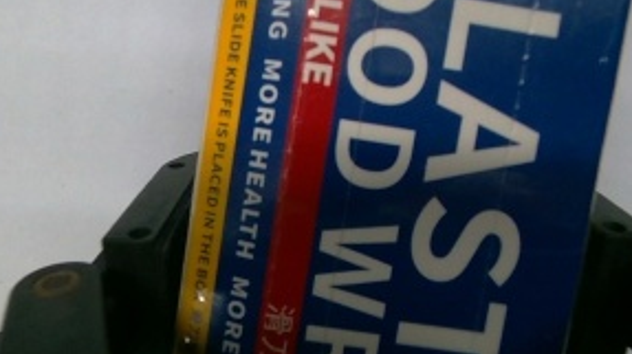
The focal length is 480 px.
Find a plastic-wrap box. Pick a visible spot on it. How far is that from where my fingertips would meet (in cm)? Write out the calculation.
Where the fingertips would meet: at (351, 186), depth ≈ 11.2 cm
Plastic-wrap box: at (423, 14), depth ≈ 5.3 cm
Forward = object depth − fingertip depth = 5.3 − 11.2 = -5.9 cm
Right of the fingertips ≈ 0.3 cm
Down from the fingertips ≈ -2.3 cm
Straight-line distance = √(forward² + right² + down²) = √((-5.9)² + 0.3² + (-2.3)²) = 6.3 cm
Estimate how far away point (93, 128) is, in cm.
11.7
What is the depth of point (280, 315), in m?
0.056
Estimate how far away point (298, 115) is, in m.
0.054
